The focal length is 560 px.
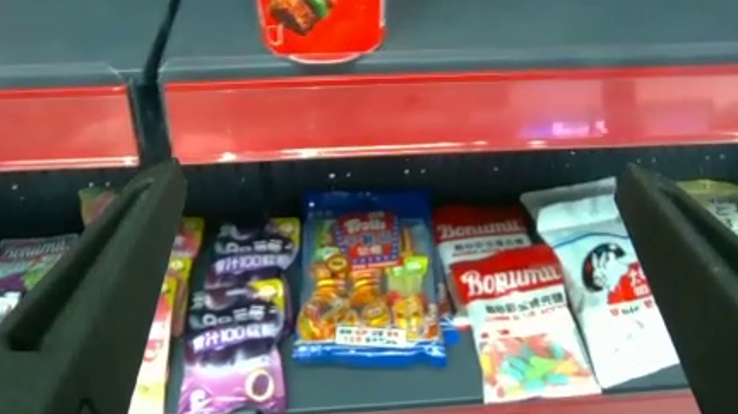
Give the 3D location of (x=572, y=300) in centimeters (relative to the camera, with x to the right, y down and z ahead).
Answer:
(23.0, 10.6, 64.1)

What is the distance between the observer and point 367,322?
2.002 ft

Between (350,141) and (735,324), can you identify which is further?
(350,141)

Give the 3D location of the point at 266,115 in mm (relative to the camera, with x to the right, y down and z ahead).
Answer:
(-49, -43, 272)

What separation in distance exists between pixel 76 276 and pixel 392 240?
59.6 cm

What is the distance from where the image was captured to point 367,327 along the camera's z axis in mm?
607

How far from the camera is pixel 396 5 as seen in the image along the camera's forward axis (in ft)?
1.044

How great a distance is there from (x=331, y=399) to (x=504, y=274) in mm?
234

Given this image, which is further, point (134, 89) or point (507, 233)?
point (507, 233)

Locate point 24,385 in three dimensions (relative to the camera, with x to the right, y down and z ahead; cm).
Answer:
(-4.4, 2.3, 7.1)

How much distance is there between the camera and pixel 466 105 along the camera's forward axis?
276mm

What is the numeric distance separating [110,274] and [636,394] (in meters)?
0.629

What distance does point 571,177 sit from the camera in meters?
0.768

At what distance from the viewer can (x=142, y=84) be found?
0.275 meters

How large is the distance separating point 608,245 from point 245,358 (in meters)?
0.432

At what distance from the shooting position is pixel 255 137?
0.275m

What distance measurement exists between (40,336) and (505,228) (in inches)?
26.44

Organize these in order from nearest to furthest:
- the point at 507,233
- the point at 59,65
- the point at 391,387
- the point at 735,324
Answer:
1. the point at 735,324
2. the point at 59,65
3. the point at 391,387
4. the point at 507,233

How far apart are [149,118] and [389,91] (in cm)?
12.0

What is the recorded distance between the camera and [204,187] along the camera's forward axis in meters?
0.720

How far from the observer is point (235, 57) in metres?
0.278

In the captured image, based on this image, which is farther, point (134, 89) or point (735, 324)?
point (134, 89)

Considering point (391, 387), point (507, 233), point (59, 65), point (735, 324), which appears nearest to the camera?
point (735, 324)
